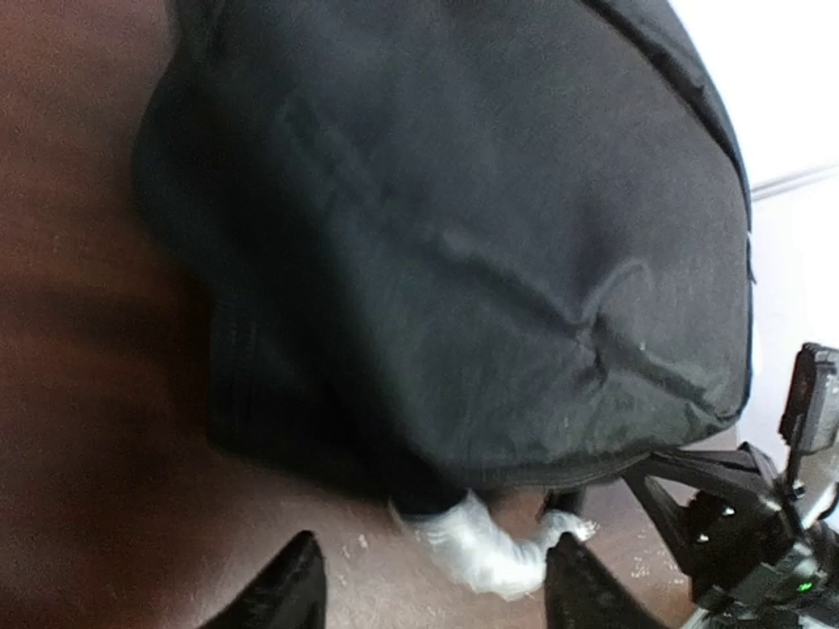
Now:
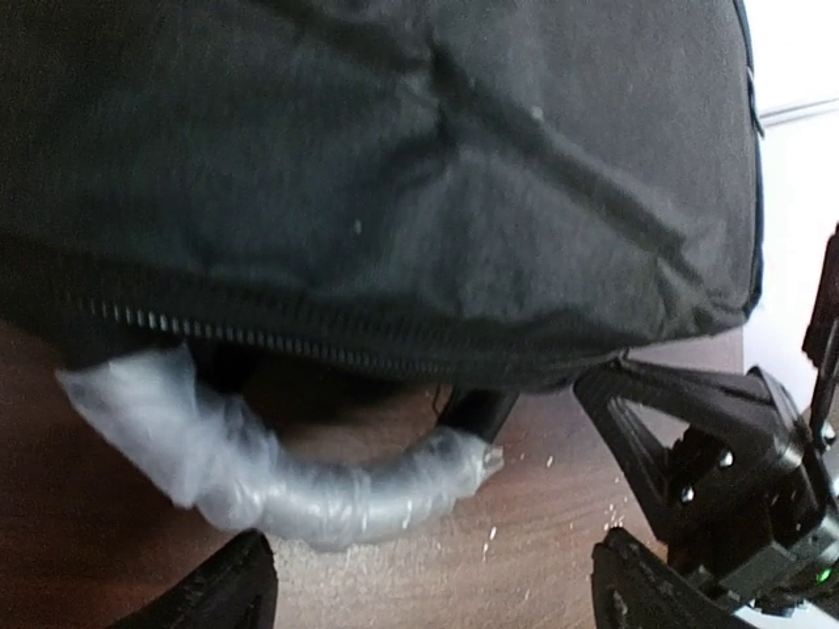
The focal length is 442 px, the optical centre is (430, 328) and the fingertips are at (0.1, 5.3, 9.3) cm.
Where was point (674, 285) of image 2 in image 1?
[697, 414]
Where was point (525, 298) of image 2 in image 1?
[623, 438]
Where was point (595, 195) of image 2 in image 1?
[662, 380]
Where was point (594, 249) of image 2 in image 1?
[659, 407]
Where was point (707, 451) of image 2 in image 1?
[713, 507]
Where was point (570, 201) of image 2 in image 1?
[650, 385]
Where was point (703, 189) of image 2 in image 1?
[717, 356]
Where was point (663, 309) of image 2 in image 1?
[689, 428]
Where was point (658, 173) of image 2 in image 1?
[694, 357]
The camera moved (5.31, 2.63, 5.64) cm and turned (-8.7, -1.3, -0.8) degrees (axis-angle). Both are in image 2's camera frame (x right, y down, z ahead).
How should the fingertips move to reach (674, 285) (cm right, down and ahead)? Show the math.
In image 1: (697, 414)
Lens distortion: too large to triangulate
Estimated depth: about 9.6 cm
Right of the camera: about 5.9 cm
Down from the camera: about -1.0 cm
From the fingertips = (right, down, depth) - fingertips = (5.9, -1.0, 9.6) - (0.1, 5.3, 9.3) = (5.8, -6.3, 0.3) cm
If I closed now, would that point be between the fingertips? no
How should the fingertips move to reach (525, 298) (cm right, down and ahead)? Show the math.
In image 1: (623, 438)
Lens distortion: too large to triangulate
Estimated depth: about 8.2 cm
Right of the camera = (x - centre x) * depth / focal length = (525 - 430) * 8.2 / 442 = 1.8 cm
Down from the camera = (y - centre y) * depth / focal length = (298 - 328) * 8.2 / 442 = -0.6 cm
From the fingertips = (right, down, depth) - fingertips = (1.8, -0.6, 8.2) - (0.1, 5.3, 9.3) = (1.7, -5.9, -1.1) cm
If I closed now, would that point be between the fingertips? no
